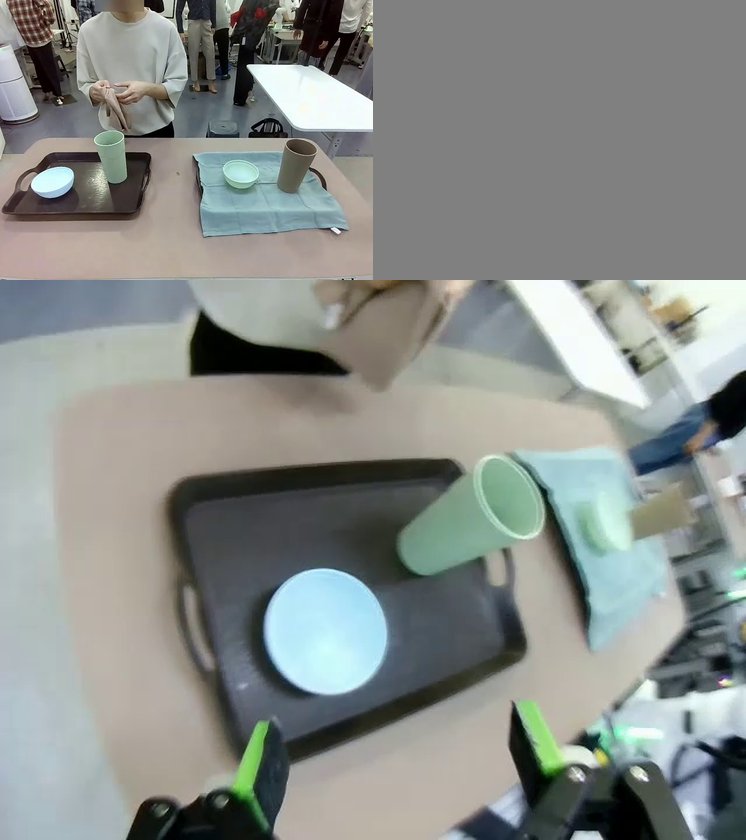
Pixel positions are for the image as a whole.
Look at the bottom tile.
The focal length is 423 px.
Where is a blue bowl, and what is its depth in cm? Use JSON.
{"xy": [324, 631], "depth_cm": 40.0}
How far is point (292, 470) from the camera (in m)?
0.469
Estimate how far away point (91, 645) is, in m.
0.317
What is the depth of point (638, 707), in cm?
81.2
